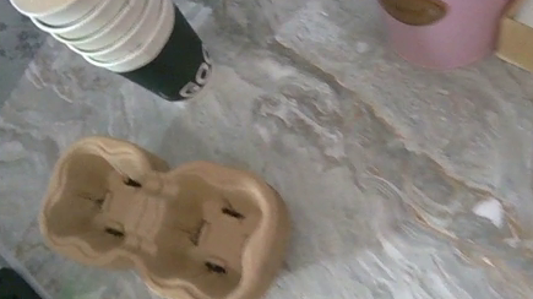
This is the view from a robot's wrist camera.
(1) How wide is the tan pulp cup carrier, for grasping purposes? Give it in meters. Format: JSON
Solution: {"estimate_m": 0.094}
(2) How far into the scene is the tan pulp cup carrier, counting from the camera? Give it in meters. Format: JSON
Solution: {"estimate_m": 0.399}
